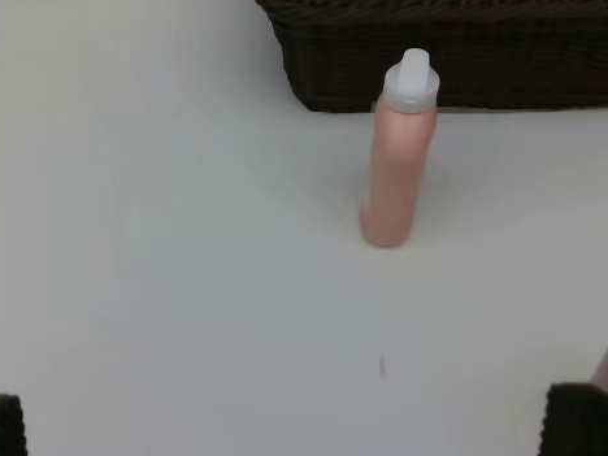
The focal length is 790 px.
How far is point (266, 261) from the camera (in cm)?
45.9
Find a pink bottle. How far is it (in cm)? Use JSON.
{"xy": [405, 107], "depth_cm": 39.2}
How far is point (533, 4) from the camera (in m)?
0.457
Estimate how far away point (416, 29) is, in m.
0.473
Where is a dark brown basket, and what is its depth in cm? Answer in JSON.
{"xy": [535, 5], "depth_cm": 45.6}
